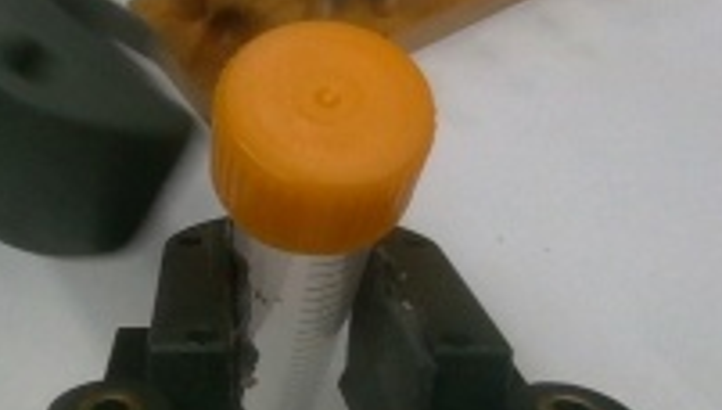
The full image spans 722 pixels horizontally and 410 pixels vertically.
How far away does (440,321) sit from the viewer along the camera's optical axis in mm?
79

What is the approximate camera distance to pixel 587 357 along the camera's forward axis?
23.3cm

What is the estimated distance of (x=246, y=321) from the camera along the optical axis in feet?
0.291

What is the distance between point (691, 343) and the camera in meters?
0.241

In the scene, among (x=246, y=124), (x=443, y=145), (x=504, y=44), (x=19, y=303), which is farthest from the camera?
(x=504, y=44)

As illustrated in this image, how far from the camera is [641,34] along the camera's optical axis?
0.323 metres

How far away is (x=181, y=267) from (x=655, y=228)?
209 mm

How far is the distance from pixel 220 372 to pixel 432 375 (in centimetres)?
2.0

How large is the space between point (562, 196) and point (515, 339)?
0.191 feet

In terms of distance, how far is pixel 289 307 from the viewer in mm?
82

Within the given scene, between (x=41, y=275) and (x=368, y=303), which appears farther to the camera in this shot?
(x=41, y=275)

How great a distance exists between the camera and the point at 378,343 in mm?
88

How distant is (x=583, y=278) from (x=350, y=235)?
200mm

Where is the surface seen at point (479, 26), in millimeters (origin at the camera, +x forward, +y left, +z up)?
(315, -43, 67)

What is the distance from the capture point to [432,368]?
0.244ft

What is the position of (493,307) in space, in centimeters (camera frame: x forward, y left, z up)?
(23.9, -3.8, -3.0)

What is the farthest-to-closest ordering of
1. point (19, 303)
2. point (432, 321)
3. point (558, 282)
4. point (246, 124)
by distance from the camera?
point (558, 282) → point (19, 303) → point (432, 321) → point (246, 124)

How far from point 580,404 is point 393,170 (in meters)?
0.032

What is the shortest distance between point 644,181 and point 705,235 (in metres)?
0.025

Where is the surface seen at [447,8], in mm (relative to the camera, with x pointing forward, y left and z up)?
(296, -29, 70)

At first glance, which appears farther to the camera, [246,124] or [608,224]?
[608,224]

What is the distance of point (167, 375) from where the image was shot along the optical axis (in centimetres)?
7.2

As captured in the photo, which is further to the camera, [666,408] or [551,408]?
[666,408]
